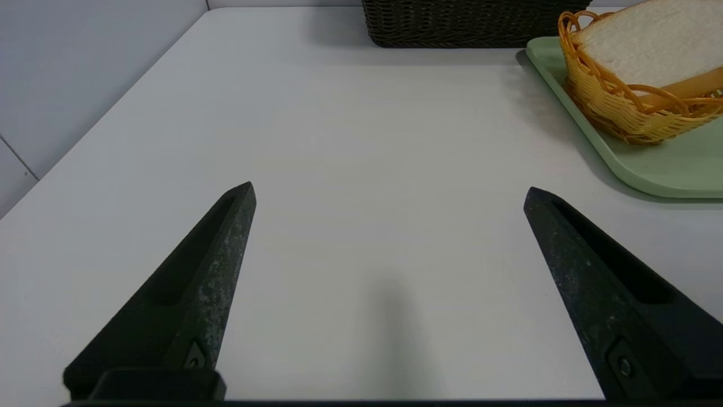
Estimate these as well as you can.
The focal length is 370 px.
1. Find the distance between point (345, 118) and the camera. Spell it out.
thirteen inches
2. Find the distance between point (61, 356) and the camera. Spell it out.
seven inches
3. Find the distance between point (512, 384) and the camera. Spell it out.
six inches
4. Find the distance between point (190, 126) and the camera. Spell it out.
thirteen inches
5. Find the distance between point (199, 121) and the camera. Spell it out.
thirteen inches
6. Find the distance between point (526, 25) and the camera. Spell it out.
sixteen inches
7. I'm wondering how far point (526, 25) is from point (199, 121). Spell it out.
fourteen inches
